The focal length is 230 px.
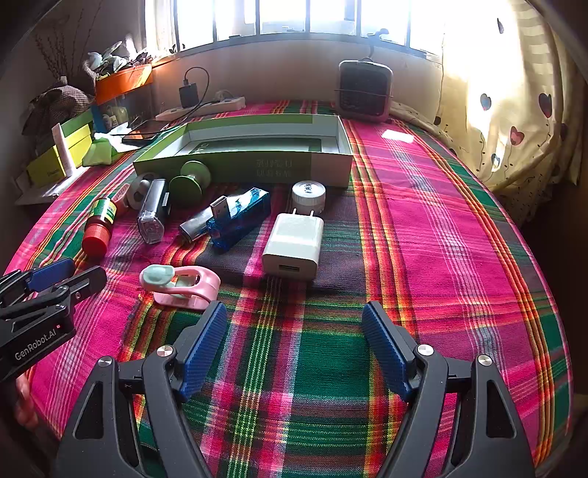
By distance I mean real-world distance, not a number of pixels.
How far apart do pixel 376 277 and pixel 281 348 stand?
0.242ft

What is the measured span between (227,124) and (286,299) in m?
0.292

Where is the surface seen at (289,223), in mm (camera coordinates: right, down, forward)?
(-2, -15, 145)

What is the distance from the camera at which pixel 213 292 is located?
0.381ft

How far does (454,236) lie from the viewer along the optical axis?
16.3 centimetres

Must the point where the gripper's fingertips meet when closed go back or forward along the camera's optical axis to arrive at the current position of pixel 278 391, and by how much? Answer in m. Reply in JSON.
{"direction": "back", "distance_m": 0.037}

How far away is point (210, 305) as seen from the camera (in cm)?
10.1

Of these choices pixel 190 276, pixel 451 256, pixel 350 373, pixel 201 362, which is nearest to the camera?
pixel 201 362

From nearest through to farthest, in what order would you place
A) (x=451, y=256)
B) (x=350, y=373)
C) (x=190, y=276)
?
(x=350, y=373) → (x=190, y=276) → (x=451, y=256)

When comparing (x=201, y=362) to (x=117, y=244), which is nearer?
(x=201, y=362)

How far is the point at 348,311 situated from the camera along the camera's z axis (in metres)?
0.123

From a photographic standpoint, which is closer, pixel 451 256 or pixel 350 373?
pixel 350 373

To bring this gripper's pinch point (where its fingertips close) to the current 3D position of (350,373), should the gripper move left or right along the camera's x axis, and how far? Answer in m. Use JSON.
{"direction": "right", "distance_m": 0.027}

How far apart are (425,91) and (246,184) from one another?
1.979ft

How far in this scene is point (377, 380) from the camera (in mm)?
93

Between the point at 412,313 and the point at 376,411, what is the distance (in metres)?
0.062

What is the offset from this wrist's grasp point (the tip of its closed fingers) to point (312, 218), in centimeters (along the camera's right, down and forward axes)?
(1.2, -5.5, 1.9)

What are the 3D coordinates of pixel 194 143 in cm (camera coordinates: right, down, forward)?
(-15.5, -16.3, 30.9)

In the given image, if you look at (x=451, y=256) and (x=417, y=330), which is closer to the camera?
(x=417, y=330)

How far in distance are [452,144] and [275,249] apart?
532mm

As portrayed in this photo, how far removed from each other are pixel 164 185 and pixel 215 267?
10.7cm

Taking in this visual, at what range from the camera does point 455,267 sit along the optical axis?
5.49 inches

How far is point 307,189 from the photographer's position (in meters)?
0.175

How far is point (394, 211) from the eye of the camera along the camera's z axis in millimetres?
184

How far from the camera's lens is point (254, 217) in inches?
6.61

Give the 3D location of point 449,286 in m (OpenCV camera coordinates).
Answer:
(0.110, 0.028, 0.129)

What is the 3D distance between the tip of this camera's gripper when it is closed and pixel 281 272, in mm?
23
